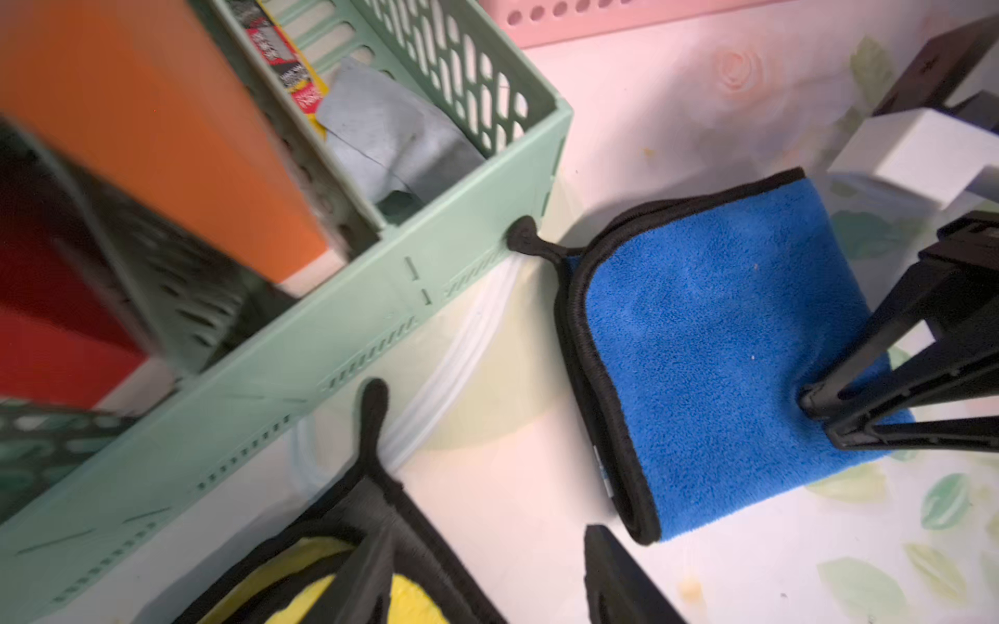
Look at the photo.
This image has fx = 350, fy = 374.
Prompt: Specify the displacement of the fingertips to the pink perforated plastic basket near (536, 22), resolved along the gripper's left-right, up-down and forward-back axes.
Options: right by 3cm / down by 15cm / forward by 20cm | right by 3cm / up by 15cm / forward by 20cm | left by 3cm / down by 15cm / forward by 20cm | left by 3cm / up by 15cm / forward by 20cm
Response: right by 3cm / up by 15cm / forward by 20cm

